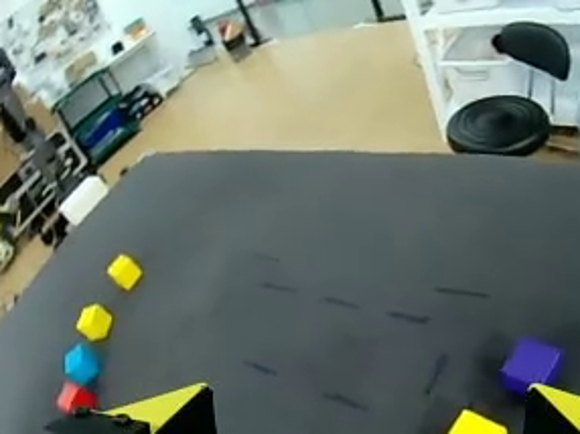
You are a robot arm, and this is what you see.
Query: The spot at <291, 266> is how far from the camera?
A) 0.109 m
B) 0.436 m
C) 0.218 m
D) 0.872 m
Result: B
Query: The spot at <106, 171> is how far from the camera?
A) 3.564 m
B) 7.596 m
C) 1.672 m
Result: A
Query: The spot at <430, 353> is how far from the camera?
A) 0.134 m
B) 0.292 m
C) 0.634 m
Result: B
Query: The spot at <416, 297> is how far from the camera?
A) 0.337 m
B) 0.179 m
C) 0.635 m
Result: A
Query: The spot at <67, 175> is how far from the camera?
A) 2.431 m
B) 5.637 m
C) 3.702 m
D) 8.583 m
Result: A
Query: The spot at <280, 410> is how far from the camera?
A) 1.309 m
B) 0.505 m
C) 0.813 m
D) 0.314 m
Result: D
